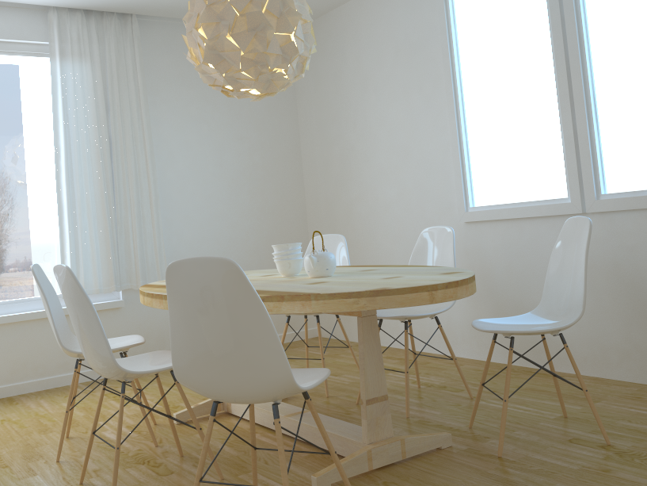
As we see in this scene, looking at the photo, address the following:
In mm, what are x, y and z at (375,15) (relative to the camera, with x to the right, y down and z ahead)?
(395, -1708, 5168)

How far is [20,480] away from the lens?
304 centimetres

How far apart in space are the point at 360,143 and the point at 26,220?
2.54 m

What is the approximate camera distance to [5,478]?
3077mm

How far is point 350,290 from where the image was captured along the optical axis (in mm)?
2446

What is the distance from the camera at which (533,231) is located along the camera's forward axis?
4.18 m

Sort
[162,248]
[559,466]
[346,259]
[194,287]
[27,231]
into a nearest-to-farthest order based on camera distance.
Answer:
[194,287] < [559,466] < [346,259] < [27,231] < [162,248]

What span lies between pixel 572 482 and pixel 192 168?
3.89m

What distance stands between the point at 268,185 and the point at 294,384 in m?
4.01

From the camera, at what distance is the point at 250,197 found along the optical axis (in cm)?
587

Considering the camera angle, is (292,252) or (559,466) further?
(292,252)

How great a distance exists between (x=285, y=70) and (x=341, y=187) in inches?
102

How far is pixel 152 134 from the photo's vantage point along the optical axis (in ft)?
17.7

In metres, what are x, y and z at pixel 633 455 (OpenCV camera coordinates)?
(1.16, 0.79, 2.72)

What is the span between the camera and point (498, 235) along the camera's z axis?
4.41 metres

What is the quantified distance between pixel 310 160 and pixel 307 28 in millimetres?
2885

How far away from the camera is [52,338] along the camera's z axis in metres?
4.96

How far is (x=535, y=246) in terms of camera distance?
4179 mm

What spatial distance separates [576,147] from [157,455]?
2665mm

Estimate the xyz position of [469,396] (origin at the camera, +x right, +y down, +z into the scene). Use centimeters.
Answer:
(76, 80, 376)

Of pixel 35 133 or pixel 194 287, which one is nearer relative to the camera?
pixel 194 287

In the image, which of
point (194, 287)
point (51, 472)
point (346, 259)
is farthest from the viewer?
point (346, 259)

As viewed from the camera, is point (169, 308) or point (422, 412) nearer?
point (169, 308)
